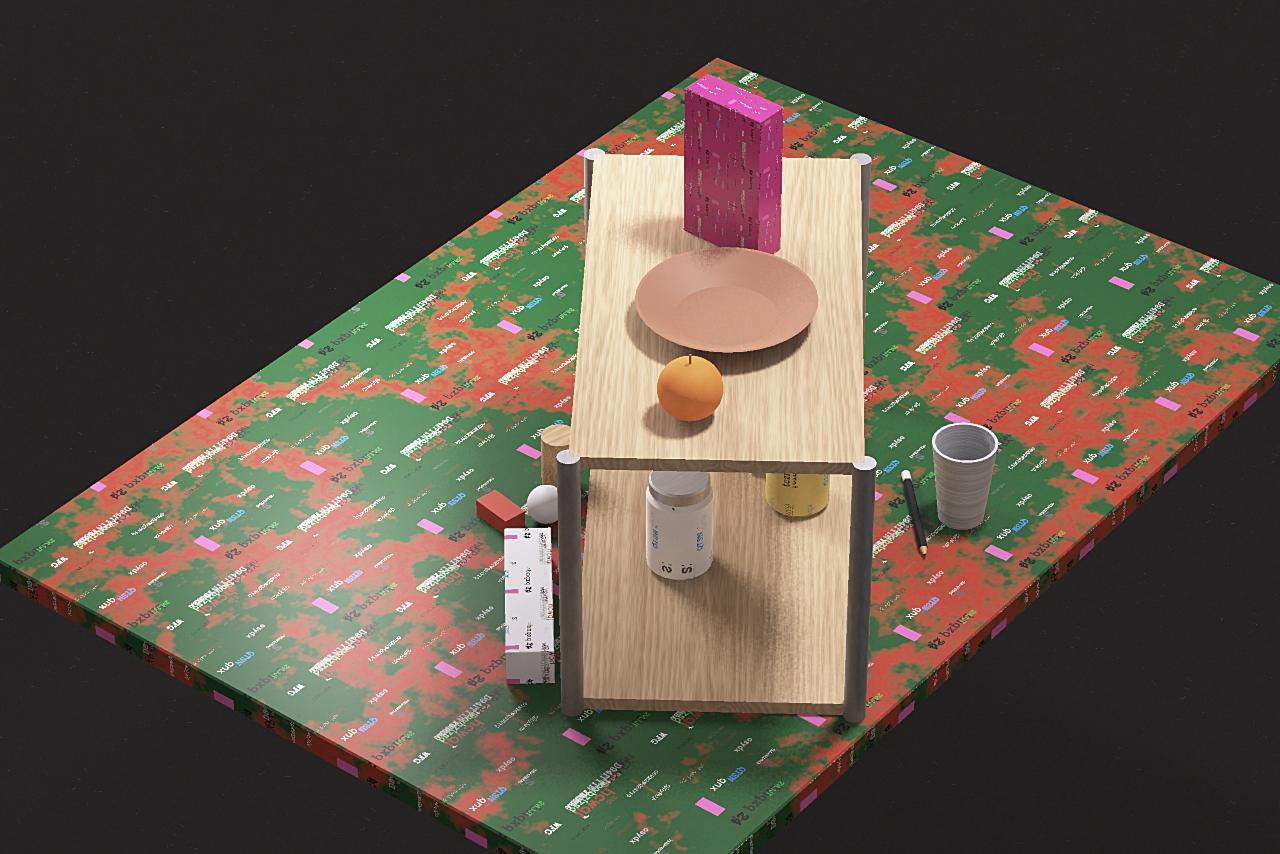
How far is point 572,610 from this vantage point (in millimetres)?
3725

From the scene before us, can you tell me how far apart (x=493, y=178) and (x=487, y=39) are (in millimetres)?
420

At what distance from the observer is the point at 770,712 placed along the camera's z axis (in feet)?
12.49

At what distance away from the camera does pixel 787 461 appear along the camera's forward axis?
362.3 centimetres

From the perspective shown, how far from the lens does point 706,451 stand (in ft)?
11.93

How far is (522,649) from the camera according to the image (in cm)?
382.1

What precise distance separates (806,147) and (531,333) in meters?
0.48

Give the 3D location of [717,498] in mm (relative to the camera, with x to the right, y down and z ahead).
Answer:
(79, 73, 4053)

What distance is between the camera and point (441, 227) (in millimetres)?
6114

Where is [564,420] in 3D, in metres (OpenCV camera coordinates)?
(-0.080, -0.007, 4.184)

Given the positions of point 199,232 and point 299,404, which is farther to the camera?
point 199,232

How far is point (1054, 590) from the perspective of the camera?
17.722 feet

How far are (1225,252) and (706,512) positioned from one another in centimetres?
233.1

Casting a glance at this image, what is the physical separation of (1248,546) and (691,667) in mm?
1821

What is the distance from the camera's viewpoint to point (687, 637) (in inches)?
152.59

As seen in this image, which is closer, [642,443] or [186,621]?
[642,443]

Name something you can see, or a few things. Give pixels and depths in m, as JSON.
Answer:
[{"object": "pencil", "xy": [914, 512], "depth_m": 4.042}, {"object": "ball", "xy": [543, 504], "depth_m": 4.016}]

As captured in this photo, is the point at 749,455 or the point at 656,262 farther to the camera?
the point at 656,262
